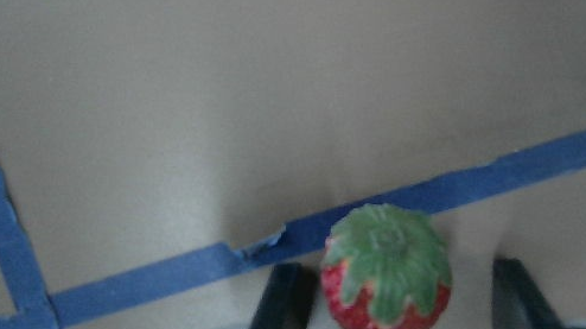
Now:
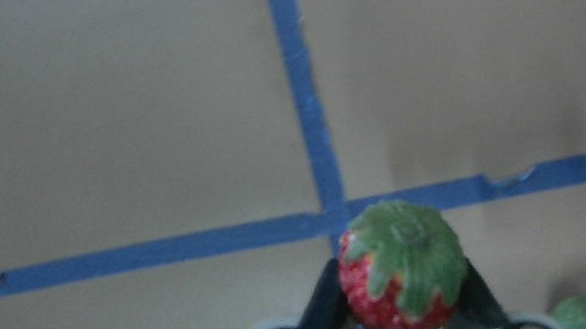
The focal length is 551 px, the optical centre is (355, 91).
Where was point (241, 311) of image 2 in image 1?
out of view
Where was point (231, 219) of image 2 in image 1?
out of view
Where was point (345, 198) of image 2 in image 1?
[45, 292]
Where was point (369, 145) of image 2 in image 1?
[70, 219]
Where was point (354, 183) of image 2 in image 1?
[54, 272]
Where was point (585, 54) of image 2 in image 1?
[333, 79]
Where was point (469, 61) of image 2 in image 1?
[189, 98]
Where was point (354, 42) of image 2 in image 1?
[34, 84]
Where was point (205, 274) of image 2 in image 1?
out of view
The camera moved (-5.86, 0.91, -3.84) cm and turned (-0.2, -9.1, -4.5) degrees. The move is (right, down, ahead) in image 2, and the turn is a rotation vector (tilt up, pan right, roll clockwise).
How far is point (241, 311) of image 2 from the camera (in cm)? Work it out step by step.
Match in image 1: out of view, so can't triangulate
Estimated depth ≈ 20.4 cm
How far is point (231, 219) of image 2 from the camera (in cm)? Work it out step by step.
Match in image 1: out of view, so can't triangulate
Estimated depth ≈ 20.2 cm
